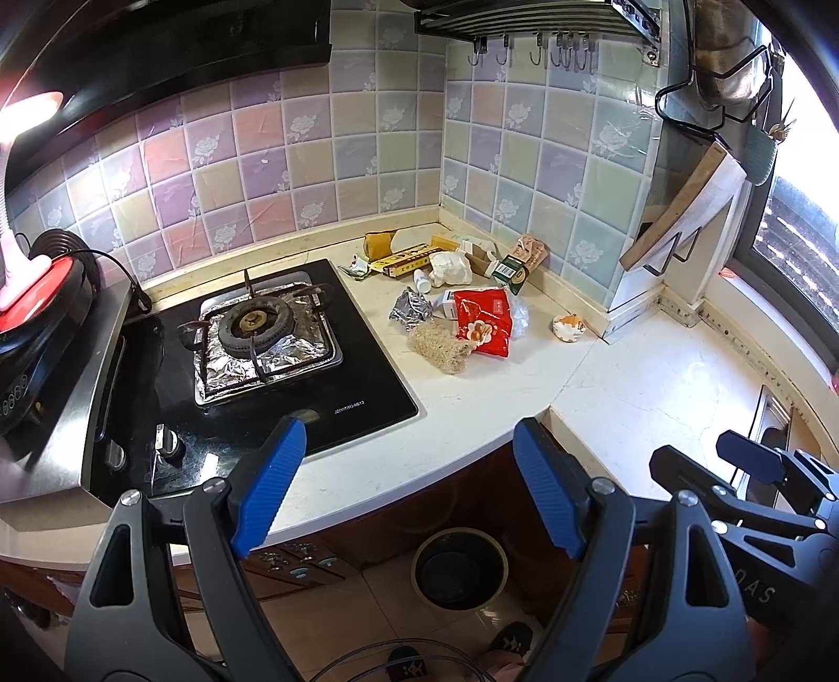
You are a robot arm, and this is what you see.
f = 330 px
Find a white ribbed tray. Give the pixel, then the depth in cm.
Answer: I don't see a white ribbed tray.
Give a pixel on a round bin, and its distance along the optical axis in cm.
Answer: <460, 569>, 75.5 cm
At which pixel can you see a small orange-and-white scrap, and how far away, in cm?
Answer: <568, 328>, 47.9 cm
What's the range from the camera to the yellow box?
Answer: 59.6 cm
